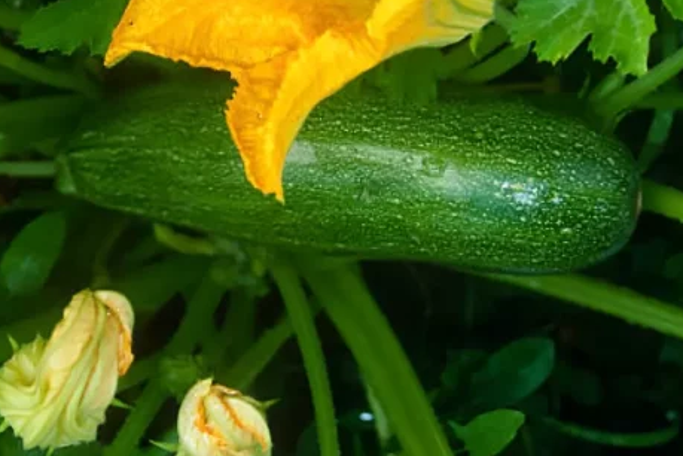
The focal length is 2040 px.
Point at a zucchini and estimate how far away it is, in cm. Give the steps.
Location: (371, 176)
Opposite edges: (63, 154), (639, 198)
Size in the image = √((639 − 63)² + (198 − 154)²) = 578 px
Physical size ≈ 20.3 cm
Depth = focal length × physical size / size in the image = 2040 × 20.3 / 578 = 71.6 cm
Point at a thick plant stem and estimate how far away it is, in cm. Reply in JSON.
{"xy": [622, 306], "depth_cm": 74.8}
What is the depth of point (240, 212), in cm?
73.1
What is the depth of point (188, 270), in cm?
80.8
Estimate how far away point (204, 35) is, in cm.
63.5
